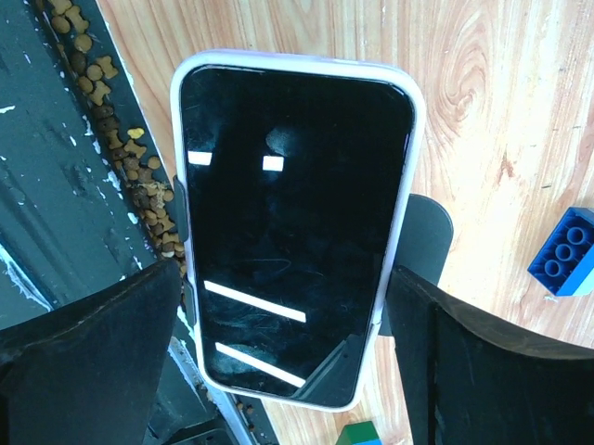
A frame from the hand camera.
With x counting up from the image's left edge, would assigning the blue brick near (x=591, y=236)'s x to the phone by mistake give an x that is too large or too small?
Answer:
too large
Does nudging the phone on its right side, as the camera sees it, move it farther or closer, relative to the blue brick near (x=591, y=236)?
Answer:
farther
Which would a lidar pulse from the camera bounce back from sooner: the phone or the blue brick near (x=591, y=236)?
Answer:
the phone
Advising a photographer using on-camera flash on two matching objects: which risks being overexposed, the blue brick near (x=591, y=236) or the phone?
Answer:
the phone
